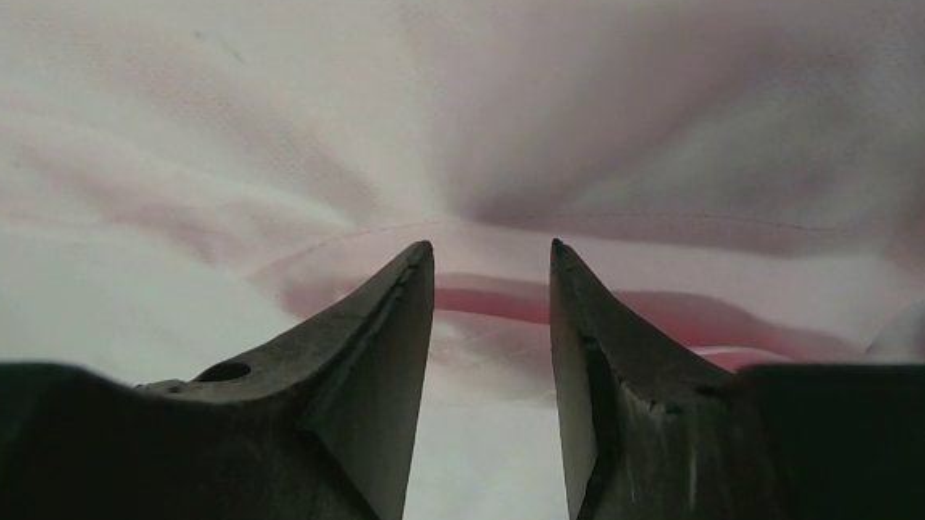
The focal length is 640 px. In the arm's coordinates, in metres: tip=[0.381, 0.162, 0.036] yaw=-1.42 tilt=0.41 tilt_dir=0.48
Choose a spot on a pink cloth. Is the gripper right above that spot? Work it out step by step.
Pink cloth: at (718, 63)
Where the gripper would land: (504, 211)
Error right in the picture ≈ 0.050 m
Error up in the picture ≈ 0.042 m
Picture right, in the arm's axes = (cos(yaw), sin(yaw)) = (cos(-1.42), sin(-1.42)) = (0.150, -0.989)
Picture up, in the arm's axes = (-sin(yaw), cos(yaw)) = (0.989, 0.150)
Move = error right × picture right + error up × picture up = 0.050 × (0.150, -0.989) + 0.042 × (0.989, 0.150) = (0.049, -0.043) m
Goal = tip + move = (0.381, 0.162) + (0.049, -0.043) = (0.430, 0.119) m
Length of the move = √(0.049² + (-0.043)²) = 0.065 m
Lined up (within 0.02 m)? 0.065 ≥ 0.02, so no
